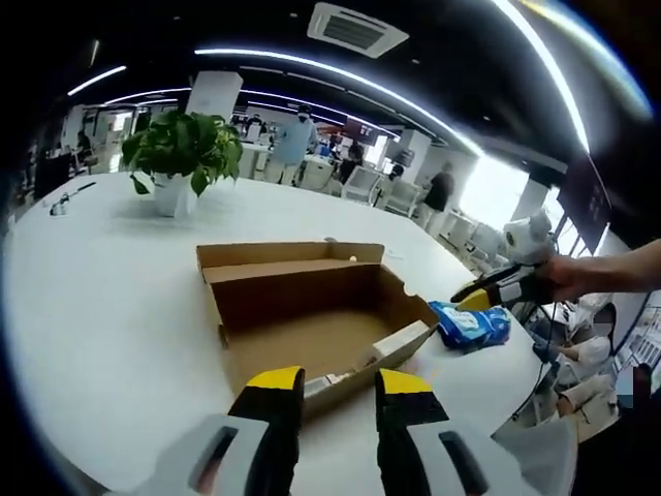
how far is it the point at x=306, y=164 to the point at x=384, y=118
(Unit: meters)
3.76

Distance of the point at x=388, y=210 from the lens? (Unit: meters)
3.20

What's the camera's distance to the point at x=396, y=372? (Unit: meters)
0.10

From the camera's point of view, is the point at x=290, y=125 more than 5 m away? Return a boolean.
false

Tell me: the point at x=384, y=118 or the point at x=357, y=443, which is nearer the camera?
point at x=357, y=443

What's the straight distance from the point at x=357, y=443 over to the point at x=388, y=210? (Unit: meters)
3.29

